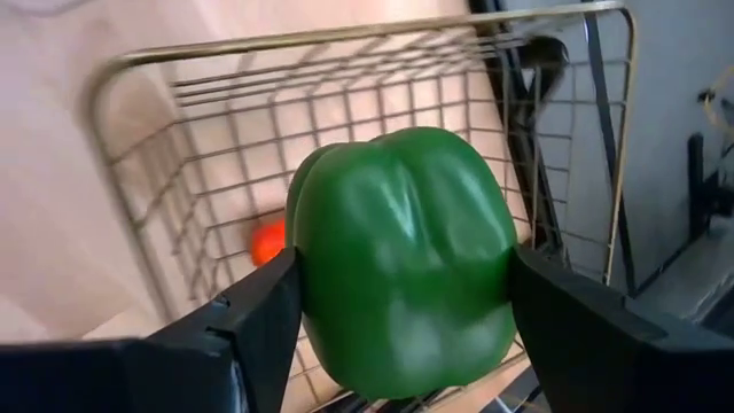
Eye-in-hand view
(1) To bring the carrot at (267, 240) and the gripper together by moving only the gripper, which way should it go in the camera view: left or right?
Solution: left
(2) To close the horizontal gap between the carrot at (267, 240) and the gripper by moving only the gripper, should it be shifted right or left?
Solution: left
